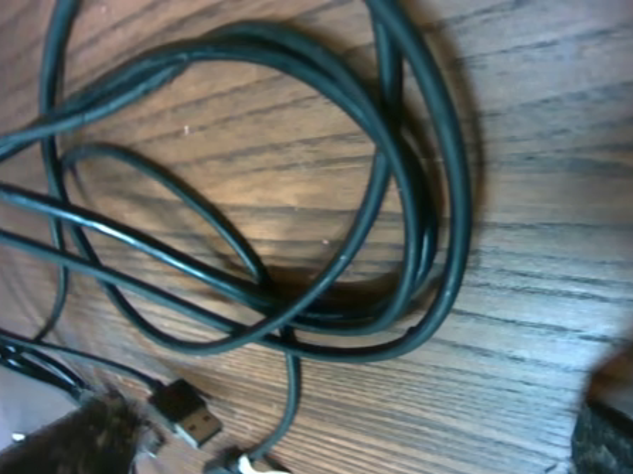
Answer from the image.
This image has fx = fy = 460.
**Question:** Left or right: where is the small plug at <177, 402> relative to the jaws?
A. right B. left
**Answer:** B.

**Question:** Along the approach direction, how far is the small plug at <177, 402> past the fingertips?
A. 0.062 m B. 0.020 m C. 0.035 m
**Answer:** A.

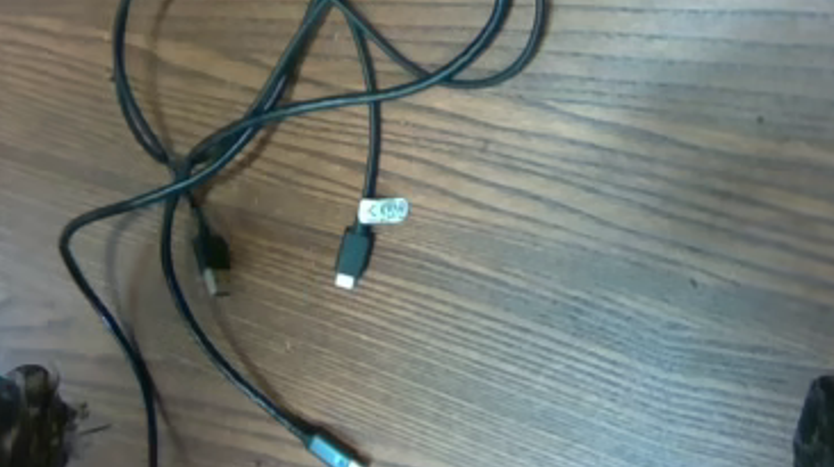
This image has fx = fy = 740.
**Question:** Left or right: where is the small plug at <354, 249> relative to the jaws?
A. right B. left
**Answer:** B.

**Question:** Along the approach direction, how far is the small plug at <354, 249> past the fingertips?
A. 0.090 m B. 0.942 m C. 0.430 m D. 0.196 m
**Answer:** D.

